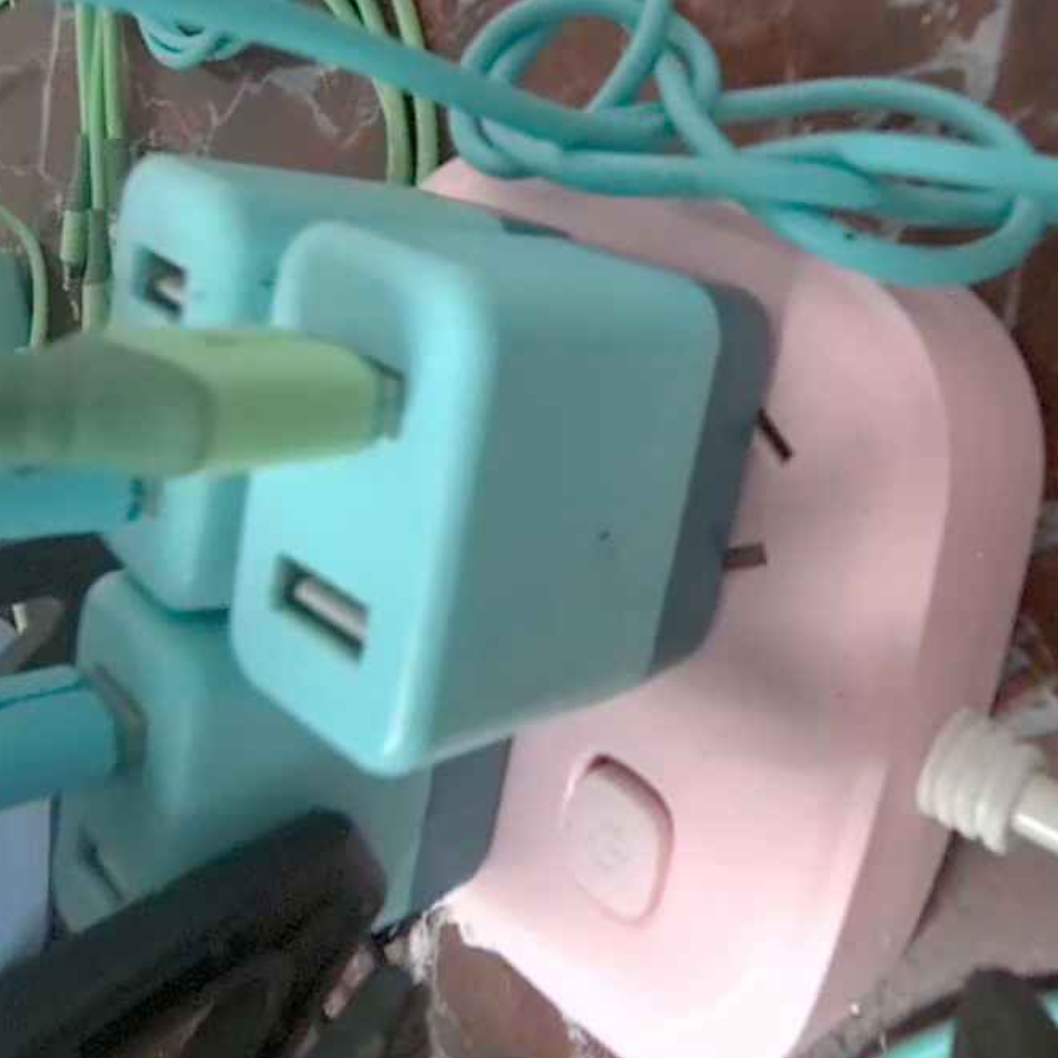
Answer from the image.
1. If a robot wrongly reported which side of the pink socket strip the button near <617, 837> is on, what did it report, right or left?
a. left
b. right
b. right
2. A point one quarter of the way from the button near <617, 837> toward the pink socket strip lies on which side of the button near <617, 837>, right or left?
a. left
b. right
b. right
